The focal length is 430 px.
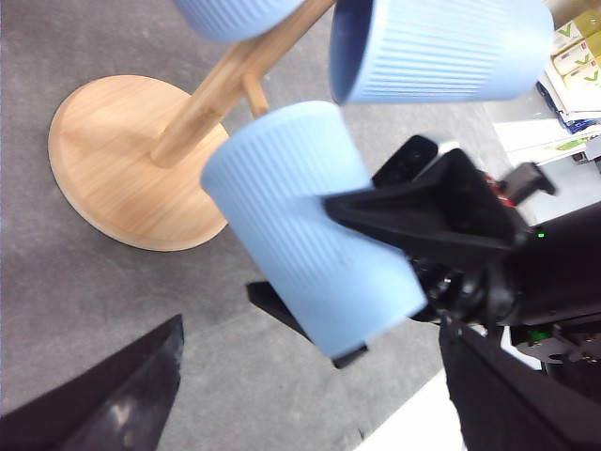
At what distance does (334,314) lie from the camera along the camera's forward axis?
19.2 cm

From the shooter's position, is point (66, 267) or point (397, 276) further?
point (66, 267)

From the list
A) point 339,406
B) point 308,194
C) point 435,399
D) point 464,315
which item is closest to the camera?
point 308,194

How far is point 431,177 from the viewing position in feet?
0.679

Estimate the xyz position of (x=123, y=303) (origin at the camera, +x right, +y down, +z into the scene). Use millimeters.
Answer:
(-133, 55, 301)

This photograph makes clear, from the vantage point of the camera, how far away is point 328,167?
184 mm

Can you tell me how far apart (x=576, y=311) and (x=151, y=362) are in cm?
22.3

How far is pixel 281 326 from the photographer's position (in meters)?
0.378

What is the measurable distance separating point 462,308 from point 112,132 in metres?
0.280

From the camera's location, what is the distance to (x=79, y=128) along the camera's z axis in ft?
1.031

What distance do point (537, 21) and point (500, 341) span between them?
17.5cm

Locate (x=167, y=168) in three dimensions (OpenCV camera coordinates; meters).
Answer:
(-0.116, -0.045, 0.343)

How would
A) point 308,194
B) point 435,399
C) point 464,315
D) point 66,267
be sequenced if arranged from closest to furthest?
point 308,194 < point 464,315 < point 66,267 < point 435,399

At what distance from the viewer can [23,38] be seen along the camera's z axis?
0.323 metres

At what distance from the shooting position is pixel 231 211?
195 mm

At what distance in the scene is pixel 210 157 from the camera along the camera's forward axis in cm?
18.8

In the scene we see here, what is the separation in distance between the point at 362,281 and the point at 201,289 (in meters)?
0.192

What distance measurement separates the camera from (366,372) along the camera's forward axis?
0.425 metres

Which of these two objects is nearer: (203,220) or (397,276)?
(397,276)

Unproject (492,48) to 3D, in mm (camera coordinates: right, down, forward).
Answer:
(76, -75, 182)

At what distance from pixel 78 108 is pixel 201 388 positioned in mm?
227

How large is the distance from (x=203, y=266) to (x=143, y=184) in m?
0.079

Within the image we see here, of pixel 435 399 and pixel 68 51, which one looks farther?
pixel 435 399
